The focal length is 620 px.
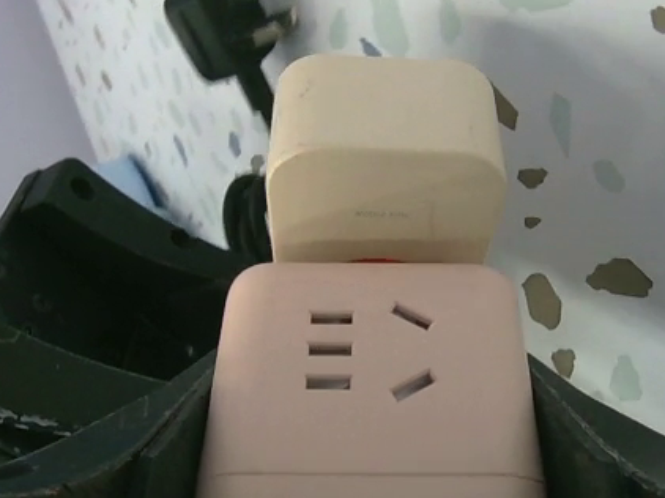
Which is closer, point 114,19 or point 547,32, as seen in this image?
point 547,32

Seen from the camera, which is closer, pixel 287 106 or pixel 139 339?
pixel 287 106

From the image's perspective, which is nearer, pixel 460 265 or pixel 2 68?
pixel 460 265

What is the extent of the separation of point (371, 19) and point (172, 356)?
0.128 metres

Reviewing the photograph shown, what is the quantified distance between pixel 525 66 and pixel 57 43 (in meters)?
0.514

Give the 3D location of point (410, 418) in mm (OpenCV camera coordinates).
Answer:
(13, 28, 99)

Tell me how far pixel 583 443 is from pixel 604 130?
85 millimetres

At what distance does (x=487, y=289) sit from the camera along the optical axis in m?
0.115

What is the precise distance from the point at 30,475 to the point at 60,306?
0.396ft

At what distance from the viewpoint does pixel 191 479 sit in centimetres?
10.2

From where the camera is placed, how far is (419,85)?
0.122 meters

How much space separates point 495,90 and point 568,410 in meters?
0.098

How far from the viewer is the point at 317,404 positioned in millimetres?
102

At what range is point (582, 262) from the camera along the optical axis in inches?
6.44

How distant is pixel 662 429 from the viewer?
16.2 centimetres

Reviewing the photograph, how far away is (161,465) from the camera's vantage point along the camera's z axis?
0.088 metres

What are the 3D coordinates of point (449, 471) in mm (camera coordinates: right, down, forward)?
(18, 35, 94)

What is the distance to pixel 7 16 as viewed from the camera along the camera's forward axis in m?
0.585

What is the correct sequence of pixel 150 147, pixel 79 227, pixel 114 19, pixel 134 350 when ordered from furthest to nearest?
pixel 150 147 > pixel 114 19 > pixel 134 350 > pixel 79 227

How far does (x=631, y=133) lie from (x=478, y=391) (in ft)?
0.244

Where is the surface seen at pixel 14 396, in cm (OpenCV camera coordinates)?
(-7.3, 3.4, 14.5)

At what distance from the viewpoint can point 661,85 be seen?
0.127 metres

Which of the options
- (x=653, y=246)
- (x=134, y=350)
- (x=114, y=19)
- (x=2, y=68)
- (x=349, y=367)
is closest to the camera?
(x=349, y=367)
